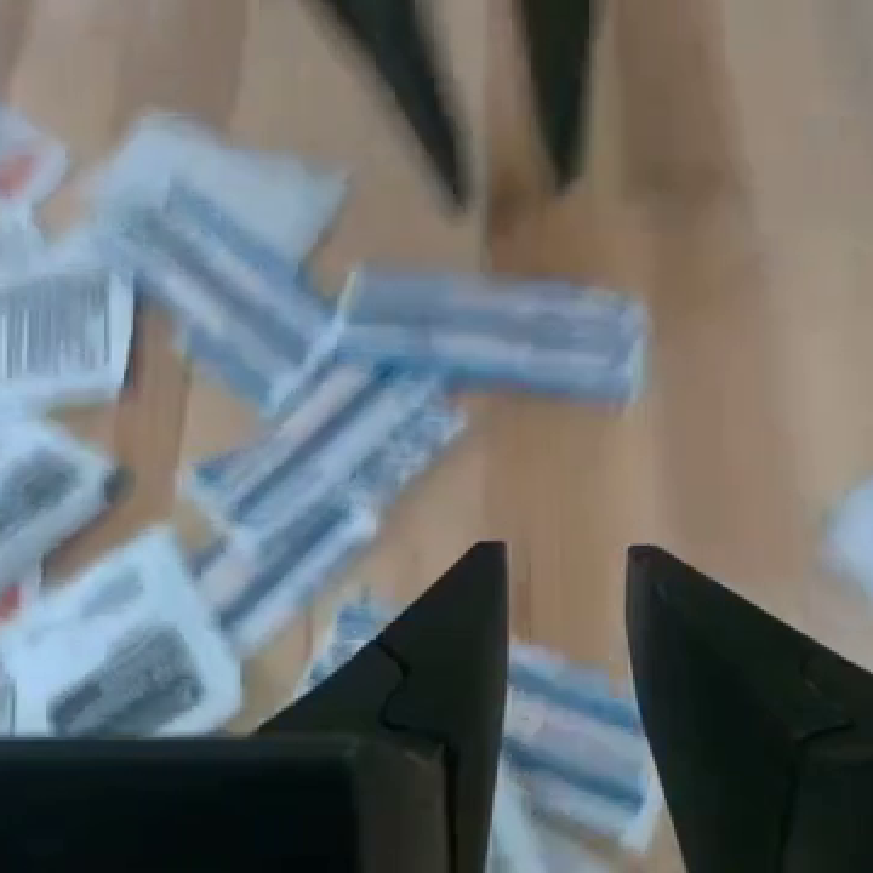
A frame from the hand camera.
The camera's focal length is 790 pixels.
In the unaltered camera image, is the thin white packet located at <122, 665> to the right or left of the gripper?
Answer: Left
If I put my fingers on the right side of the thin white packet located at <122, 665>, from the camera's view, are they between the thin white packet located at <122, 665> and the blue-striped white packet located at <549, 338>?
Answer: Yes
